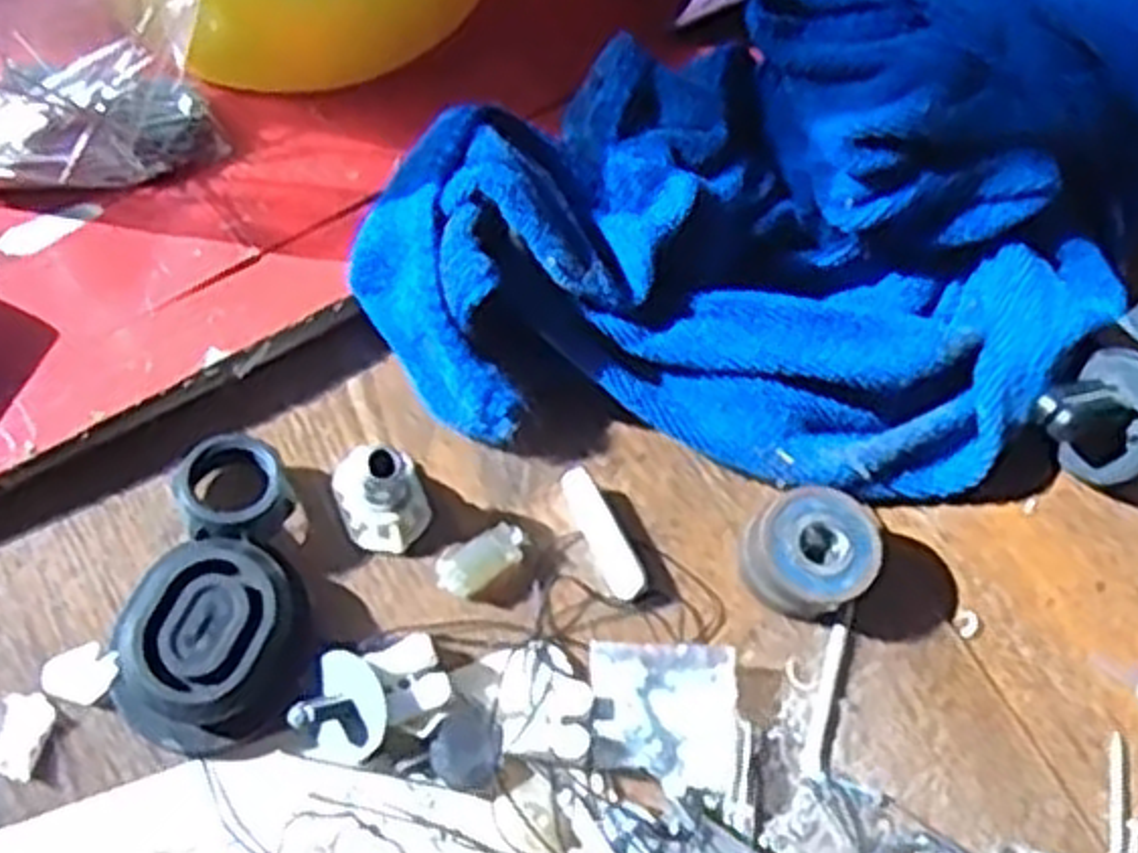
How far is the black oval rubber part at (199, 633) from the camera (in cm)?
30.1
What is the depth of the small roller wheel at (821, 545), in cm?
31.7
